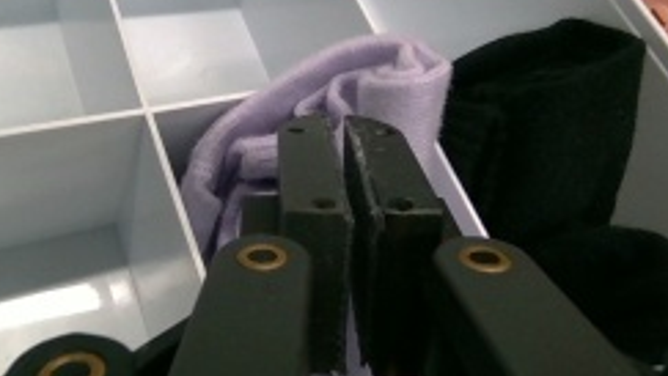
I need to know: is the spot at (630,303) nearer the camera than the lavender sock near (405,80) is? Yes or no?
no
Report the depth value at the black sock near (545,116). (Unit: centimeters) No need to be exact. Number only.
13
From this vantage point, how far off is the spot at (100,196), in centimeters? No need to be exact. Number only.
13
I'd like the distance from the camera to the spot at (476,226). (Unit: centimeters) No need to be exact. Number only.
13
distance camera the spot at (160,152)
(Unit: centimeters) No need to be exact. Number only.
11
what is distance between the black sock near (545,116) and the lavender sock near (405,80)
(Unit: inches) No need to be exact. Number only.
2
